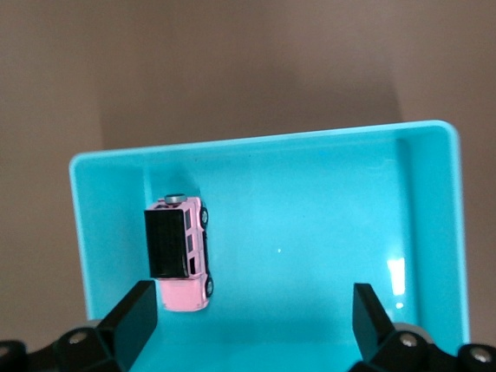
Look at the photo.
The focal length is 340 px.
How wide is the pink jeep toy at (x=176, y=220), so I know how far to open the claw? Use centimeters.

6.0

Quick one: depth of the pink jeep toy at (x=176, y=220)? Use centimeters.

31.4

